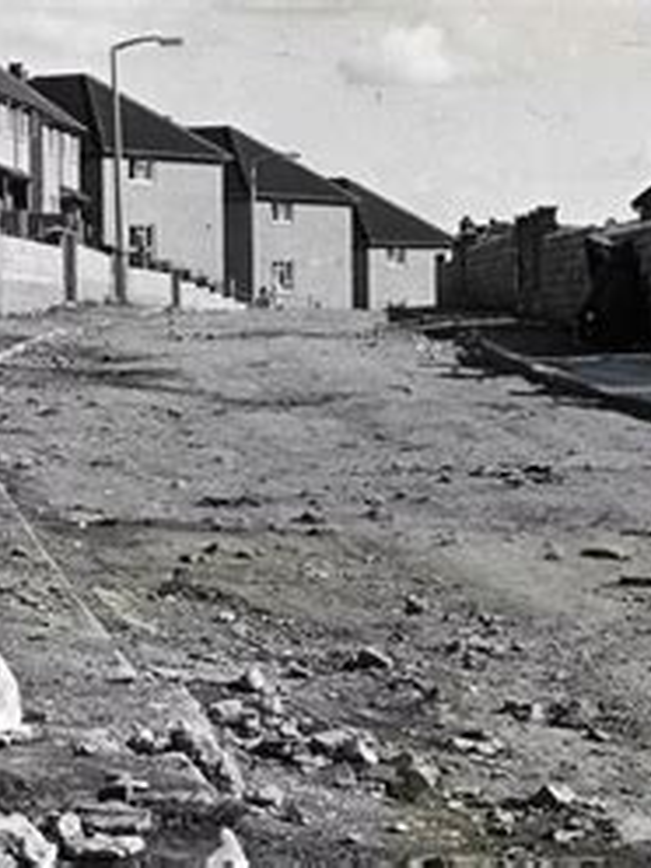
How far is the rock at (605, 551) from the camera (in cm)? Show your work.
Edges: (579, 549), (631, 554)
Actual size ≈ 24.0 cm
Apparent size = sqrt((631 - 579)^2 + (554 - 549)^2) = 52 px
Focal length ≈ 2210 px
Distance = focal length * actual size / apparent size = 2210 * 24.0 / 52 = 1020.0 cm
